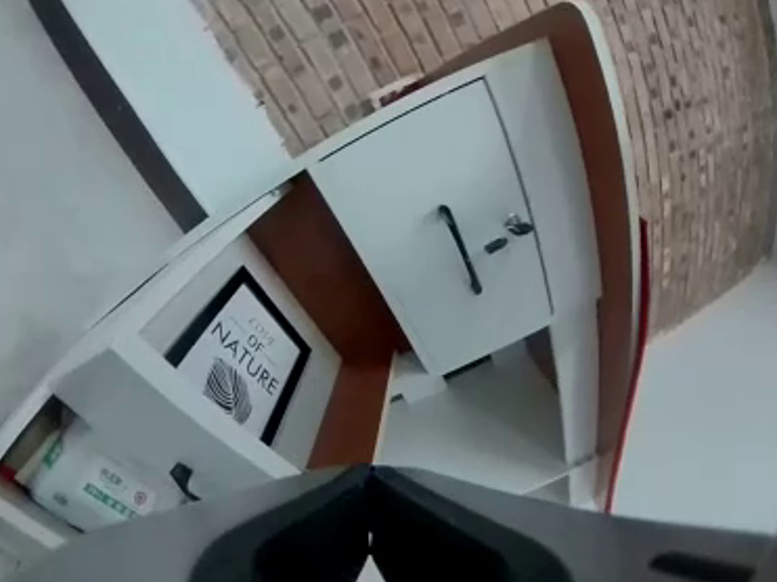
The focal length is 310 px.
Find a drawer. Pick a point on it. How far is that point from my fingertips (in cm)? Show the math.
Where the fingertips would meet: pixel (384, 453), depth ≈ 11.0 cm
Drawer: pixel (424, 195), depth ≈ 29.6 cm
Ahead = object depth - fingertip depth = 29.6 - 11.0 = 18.6 cm
Right of the fingertips ≈ 5.3 cm
Down from the fingertips ≈ -16.4 cm
Total distance = √(ahead² + right² + down²) = √(18.6² + 5.3² + (-16.4)²) = 25.4 cm
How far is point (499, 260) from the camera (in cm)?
33.7
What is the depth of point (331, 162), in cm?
27.5
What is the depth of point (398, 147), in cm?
27.1
